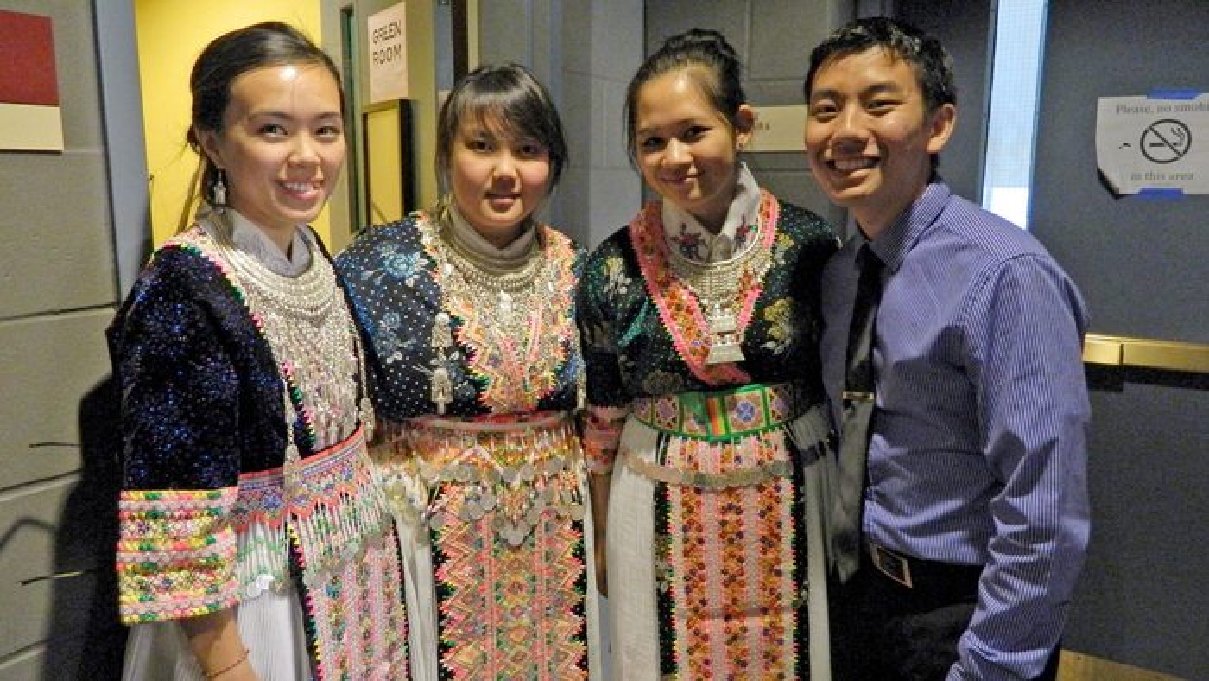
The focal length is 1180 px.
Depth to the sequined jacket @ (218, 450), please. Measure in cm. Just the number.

128.3

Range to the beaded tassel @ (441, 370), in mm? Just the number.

1611

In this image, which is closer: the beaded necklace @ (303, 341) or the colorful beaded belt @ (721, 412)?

beaded necklace

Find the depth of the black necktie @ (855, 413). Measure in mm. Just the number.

1482

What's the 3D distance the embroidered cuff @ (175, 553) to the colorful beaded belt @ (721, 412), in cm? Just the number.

74.8

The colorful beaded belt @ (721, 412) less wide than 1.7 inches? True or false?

False.

